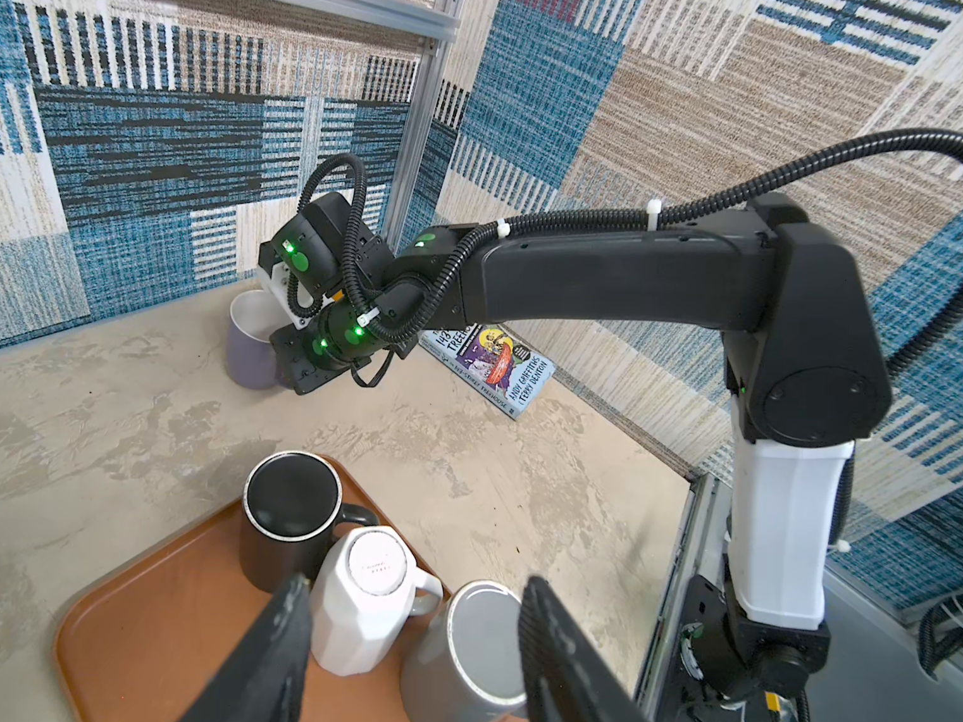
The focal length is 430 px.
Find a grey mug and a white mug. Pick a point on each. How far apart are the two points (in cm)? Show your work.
Grey mug: at (467, 653), depth ≈ 29.4 cm
White mug: at (367, 595), depth ≈ 30.3 cm
Gap across the image ≈ 7.7 cm
Depth gap = 30.3 − 29.4 = 0.9 cm
Distance = √(gap across the image² + depth gap²) = √(7.7² + 0.9²) = 7.8 cm
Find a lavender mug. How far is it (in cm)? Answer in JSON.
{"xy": [248, 348], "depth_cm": 49.4}
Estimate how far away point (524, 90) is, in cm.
66.8
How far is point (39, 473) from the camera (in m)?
0.402
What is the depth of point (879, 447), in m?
0.546
